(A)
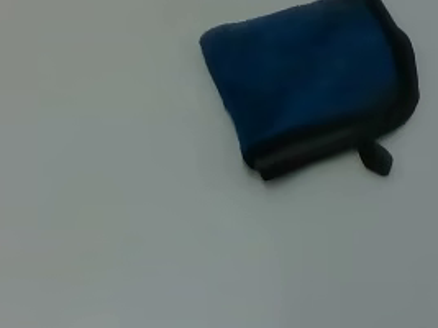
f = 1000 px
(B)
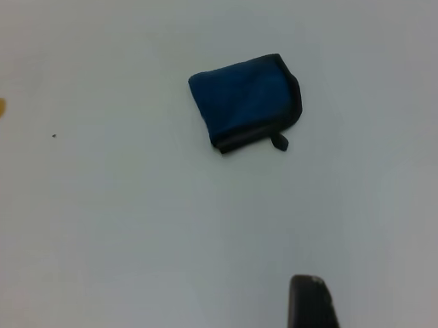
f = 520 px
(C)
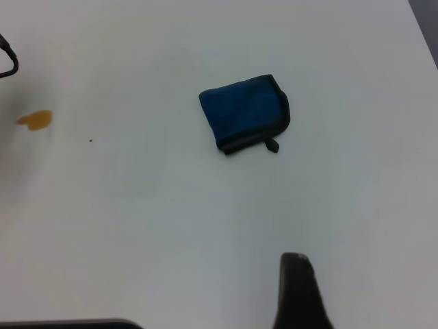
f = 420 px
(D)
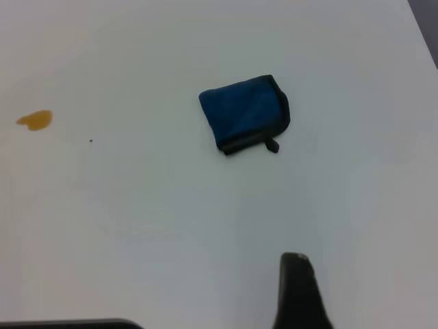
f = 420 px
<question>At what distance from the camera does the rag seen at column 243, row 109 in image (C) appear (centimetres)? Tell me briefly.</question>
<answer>Its depth is about 57.4 cm.</answer>
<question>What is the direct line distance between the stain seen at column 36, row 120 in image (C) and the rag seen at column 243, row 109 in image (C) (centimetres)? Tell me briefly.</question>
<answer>They're about 29.9 cm apart.</answer>
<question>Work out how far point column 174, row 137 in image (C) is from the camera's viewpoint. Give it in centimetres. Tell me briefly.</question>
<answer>Roughly 57.7 cm from the viewpoint.</answer>
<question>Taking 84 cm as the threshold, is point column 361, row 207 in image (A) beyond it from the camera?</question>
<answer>No.</answer>
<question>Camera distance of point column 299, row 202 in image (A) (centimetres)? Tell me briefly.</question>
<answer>The depth is 54.8 cm.</answer>
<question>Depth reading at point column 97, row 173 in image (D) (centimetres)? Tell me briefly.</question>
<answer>I'd estimate 55.3 cm.</answer>
